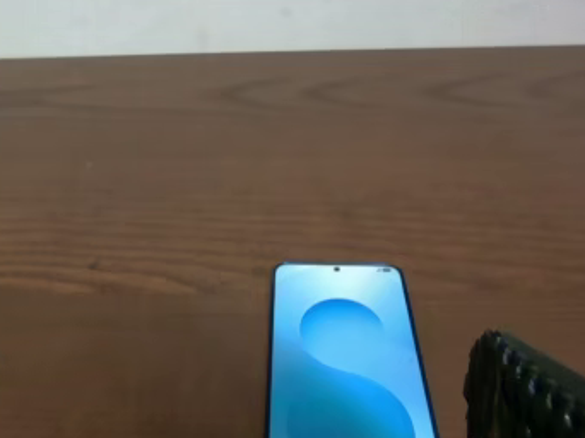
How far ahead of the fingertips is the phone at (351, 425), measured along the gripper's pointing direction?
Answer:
That'd be 10.0 cm.
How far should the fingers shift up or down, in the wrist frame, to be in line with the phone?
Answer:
13.9 cm down in the tool frame.
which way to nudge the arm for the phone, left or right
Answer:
Looks like right.
